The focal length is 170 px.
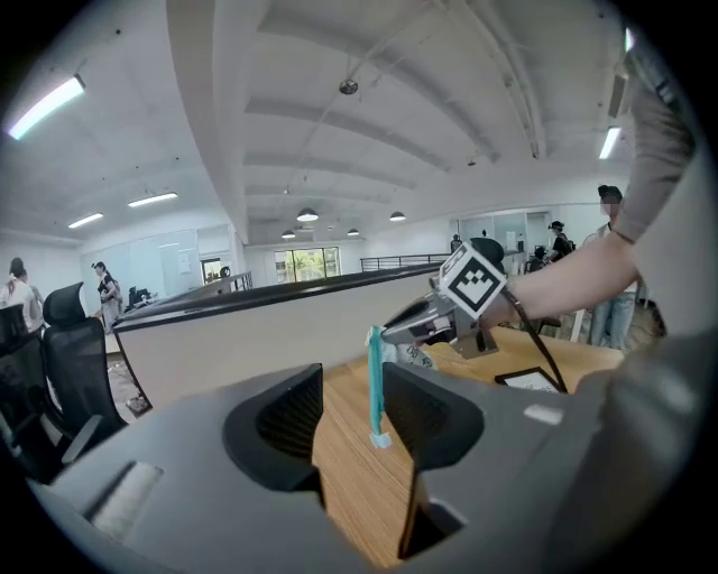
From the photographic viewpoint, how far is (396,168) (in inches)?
173.87

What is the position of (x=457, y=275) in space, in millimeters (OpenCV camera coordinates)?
(120, -12, 185)

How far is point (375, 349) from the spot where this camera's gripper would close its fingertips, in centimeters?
16.3

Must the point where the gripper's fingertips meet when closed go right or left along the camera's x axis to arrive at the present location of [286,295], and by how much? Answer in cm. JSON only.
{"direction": "left", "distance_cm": 19.6}

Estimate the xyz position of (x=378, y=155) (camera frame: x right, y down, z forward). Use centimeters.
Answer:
(57.0, -334.9, 371.8)

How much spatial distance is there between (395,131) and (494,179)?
3.34 meters

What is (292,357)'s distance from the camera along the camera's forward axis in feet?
1.49

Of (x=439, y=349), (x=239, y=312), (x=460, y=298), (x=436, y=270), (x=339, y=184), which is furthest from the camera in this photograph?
(x=339, y=184)

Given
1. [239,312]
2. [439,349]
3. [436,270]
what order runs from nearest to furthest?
[239,312], [439,349], [436,270]

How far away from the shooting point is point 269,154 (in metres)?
3.00

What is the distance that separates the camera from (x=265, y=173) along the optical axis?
356.6 centimetres

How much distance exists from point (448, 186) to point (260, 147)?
5.47 metres

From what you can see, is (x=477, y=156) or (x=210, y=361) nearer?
(x=210, y=361)

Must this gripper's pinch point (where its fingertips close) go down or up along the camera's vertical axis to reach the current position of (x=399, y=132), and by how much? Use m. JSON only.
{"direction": "up", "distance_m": 3.325}

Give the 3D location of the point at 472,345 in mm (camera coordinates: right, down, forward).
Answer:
(170, 89, 212)

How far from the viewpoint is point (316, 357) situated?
0.49 meters

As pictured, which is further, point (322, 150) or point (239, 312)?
point (322, 150)

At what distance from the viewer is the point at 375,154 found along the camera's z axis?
366.3 cm

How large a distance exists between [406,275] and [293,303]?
0.45m

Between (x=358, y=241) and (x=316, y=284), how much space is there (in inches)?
263.25

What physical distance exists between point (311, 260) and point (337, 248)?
114.9cm

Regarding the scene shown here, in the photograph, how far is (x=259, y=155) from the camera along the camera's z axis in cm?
293.8

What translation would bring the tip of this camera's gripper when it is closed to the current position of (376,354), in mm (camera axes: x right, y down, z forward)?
(24, 59, 150)

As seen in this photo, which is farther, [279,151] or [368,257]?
[368,257]

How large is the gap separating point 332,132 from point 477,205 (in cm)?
459.6

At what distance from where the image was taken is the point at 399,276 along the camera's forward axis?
647 millimetres

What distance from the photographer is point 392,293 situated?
62.6 centimetres
